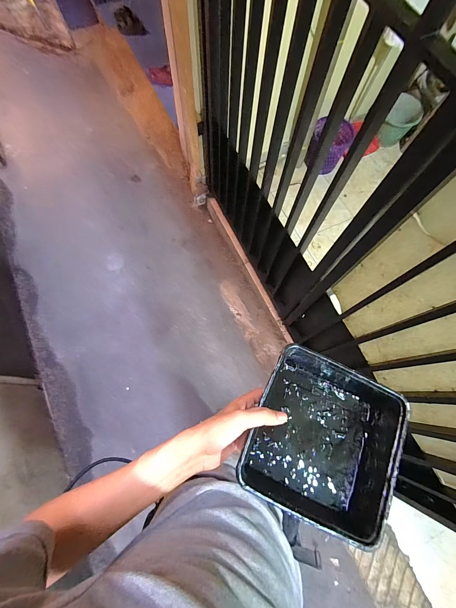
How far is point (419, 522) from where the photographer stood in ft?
4.285

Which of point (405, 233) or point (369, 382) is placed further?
point (405, 233)

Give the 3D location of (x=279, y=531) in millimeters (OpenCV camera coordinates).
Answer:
(80, 355, 424)

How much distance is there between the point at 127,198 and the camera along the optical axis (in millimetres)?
2063

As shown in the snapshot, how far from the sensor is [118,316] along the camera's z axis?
173.9 cm

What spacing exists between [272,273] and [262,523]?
44.84 inches

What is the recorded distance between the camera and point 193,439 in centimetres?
35.5

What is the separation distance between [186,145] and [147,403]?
171.6cm

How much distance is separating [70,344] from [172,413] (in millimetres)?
761

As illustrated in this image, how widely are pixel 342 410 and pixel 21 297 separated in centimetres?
205.1

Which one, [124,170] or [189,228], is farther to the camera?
[124,170]

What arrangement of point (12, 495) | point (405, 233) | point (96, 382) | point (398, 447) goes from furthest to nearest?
point (96, 382), point (12, 495), point (405, 233), point (398, 447)

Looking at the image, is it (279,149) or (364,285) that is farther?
(279,149)

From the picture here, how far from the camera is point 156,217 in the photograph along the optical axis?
2.007m

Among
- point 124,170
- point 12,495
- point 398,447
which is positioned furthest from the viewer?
point 124,170

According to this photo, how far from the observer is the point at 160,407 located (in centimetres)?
157.6

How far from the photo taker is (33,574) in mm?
224

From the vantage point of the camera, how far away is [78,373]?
1.589 metres

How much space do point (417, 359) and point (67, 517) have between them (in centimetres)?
81.8

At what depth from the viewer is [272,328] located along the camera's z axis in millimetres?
1663

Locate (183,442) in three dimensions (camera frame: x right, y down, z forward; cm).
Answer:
(-5.9, 18.3, 35.8)

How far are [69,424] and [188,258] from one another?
4.014ft

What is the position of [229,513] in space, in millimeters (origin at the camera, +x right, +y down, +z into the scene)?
(2, 294, 381)
